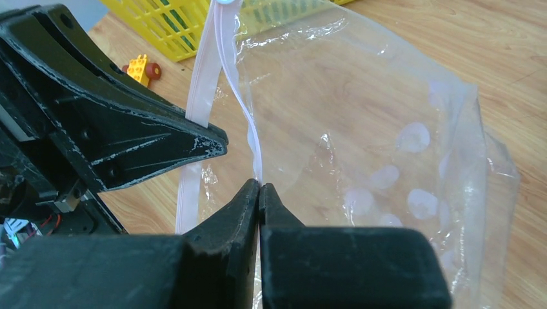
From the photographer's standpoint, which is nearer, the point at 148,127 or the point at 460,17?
the point at 148,127

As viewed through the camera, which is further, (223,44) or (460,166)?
(460,166)

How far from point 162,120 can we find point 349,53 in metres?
0.333

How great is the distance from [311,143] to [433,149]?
0.484ft

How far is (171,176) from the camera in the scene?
0.417m

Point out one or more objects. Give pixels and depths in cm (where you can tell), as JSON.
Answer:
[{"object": "bag", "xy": [380, 142], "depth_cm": 36.2}, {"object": "zipper", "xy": [256, 149]}]

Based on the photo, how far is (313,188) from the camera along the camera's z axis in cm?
36.3

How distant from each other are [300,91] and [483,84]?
243 millimetres

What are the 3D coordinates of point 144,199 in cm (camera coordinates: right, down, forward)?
(-18.9, 7.0, 41.3)

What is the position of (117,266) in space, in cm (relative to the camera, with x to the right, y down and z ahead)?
(-1.7, 1.3, 3.1)

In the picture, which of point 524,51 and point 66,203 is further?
point 524,51

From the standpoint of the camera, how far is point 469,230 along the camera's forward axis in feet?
0.909

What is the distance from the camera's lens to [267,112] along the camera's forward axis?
0.412 m

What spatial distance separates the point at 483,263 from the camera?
0.299 m

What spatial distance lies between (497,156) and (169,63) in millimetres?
510

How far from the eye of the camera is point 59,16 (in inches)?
5.51

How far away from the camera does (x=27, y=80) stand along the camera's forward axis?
12.3 cm

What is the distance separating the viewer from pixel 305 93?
16.15 inches
